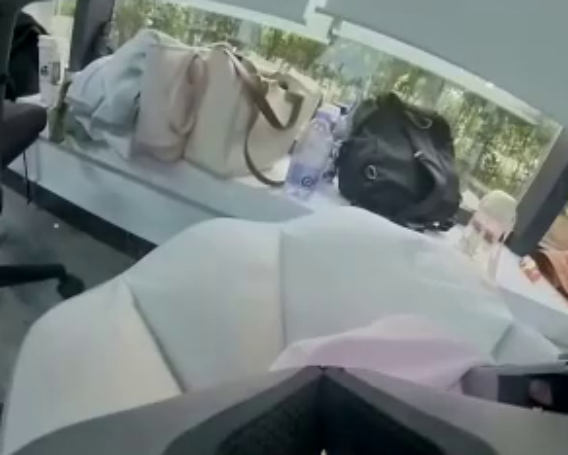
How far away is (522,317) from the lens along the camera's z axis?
1.960 feet

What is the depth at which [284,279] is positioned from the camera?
0.476 m

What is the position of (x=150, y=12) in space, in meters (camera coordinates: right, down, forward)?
(-0.554, -0.860, 0.996)

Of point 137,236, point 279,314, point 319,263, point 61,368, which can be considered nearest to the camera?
point 61,368

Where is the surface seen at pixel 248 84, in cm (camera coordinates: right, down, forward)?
(-8.2, -31.1, 60.5)

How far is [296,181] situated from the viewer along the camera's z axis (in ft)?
2.064

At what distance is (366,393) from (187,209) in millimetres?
714

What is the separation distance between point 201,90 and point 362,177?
405 mm

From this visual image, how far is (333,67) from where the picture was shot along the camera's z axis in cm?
97.0

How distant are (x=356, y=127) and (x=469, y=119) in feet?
1.701

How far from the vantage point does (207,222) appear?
1.530ft

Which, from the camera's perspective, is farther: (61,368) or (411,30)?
(411,30)

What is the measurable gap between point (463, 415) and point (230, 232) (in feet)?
1.401

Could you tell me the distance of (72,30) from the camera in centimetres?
83.6

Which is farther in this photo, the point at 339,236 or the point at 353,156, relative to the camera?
the point at 353,156

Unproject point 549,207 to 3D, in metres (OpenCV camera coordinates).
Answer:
(0.783, -0.064, 0.670)

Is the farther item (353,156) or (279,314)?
(353,156)

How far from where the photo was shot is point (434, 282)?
479mm

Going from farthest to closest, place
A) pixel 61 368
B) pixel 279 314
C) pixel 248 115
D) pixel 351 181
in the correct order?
1. pixel 351 181
2. pixel 248 115
3. pixel 279 314
4. pixel 61 368

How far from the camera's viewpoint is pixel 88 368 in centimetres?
27.9

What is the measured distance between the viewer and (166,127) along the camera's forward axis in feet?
1.869

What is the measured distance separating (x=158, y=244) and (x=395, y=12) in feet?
2.809

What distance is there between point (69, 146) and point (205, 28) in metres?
0.682
